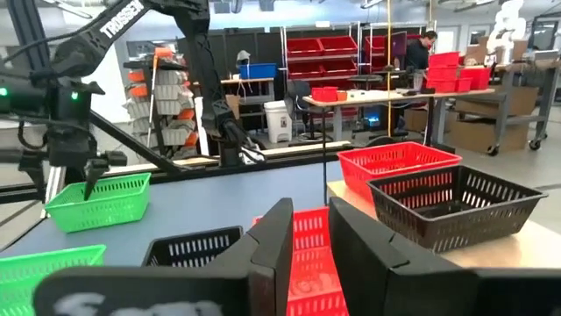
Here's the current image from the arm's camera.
Does the left half of the photo contain more or less of the black basket at (450,206) than the right half? Answer in JSON. -> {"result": "less"}
Is the black basket at (450,206) closest to the left or right edge of the photo? Answer in JSON. -> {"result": "right"}
